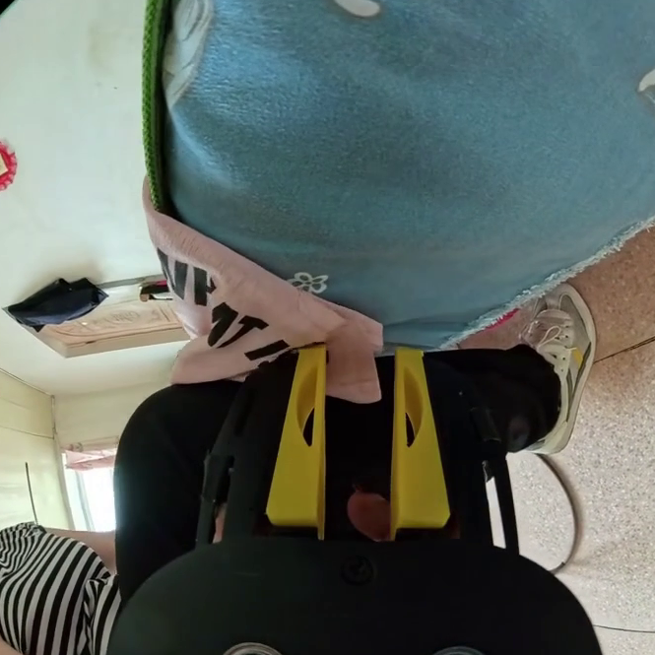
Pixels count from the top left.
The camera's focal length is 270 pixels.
* **point x=267, y=474 z distance from camera:** 0.07 m
* **farther of point x=149, y=371 and point x=151, y=315:** point x=149, y=371
* **measured depth of point x=153, y=343:** 2.12 m
